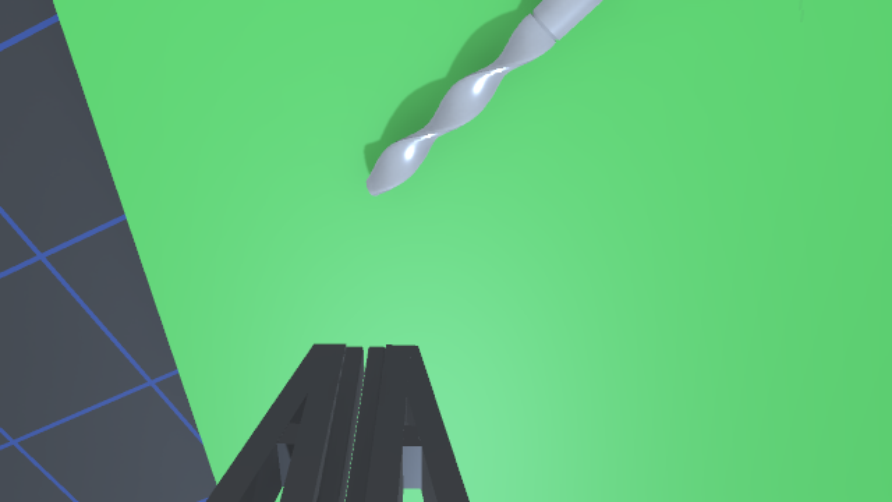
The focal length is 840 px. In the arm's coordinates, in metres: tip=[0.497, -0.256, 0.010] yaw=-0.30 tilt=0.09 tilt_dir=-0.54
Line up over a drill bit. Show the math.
Drill bit: at (478, 89)
Spot straight below the gripper: (367, 209)
Gap right in the image ≈ 0.017 m
Gap up in the image ≈ 0.022 m
Image right, in the arm's axes = (cos(yaw), sin(yaw)) = (cos(-0.30), sin(-0.30)) = (0.955, -0.296)
Image up, in the arm's axes = (-sin(yaw), cos(yaw)) = (0.296, 0.955)
Move = gap right × image right + gap up × image up = 0.017 × (0.955, -0.296) + 0.022 × (0.296, 0.955) = (0.023, 0.016) m
Goal = tip + move = (0.497, -0.256) + (0.023, 0.016) = (0.520, -0.240) m
Length of the move = √(0.023² + 0.016²) = 0.028 m
Already lined up (within 0.02 m)? 0.028 ≥ 0.02, so no
